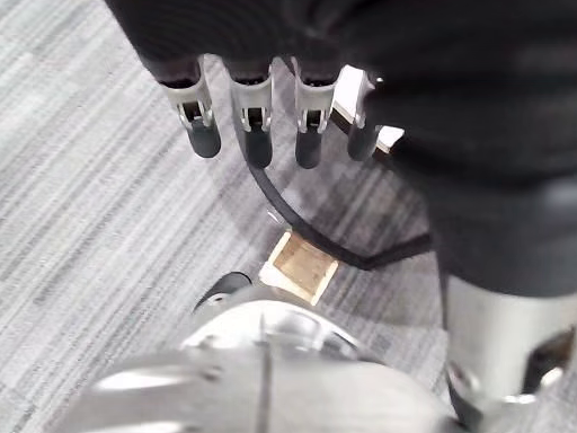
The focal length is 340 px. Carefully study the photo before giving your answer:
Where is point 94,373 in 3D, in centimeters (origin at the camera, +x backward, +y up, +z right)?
(-52.1, -24.7, -30.4)

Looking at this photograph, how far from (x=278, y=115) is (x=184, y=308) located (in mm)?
402

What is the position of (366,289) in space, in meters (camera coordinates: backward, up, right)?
(-0.612, -0.134, 0.144)

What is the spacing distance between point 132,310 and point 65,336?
0.104 m

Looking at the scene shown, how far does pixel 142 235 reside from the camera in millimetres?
587

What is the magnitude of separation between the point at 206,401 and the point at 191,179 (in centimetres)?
54.1

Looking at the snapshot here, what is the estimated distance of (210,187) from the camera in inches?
24.61

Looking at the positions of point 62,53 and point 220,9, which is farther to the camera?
point 62,53

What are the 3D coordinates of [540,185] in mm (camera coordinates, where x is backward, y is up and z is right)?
(-63, 6, 47)

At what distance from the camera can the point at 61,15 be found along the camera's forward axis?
2.233 feet

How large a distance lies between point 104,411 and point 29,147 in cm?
64.2

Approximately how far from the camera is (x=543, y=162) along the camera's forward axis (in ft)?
0.205

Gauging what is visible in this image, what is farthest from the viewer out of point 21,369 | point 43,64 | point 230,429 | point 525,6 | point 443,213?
point 43,64

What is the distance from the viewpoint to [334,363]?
0.485 ft

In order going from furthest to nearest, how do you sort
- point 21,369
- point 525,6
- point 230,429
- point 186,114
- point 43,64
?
point 43,64
point 21,369
point 186,114
point 230,429
point 525,6

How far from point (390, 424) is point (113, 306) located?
0.553 m

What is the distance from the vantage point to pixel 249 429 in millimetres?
106

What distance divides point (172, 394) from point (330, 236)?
521 millimetres

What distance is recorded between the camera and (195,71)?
124 mm

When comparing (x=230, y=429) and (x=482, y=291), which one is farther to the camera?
(x=230, y=429)

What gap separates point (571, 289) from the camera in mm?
70

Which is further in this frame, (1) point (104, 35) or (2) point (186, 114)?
(1) point (104, 35)

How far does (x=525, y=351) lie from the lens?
77 mm
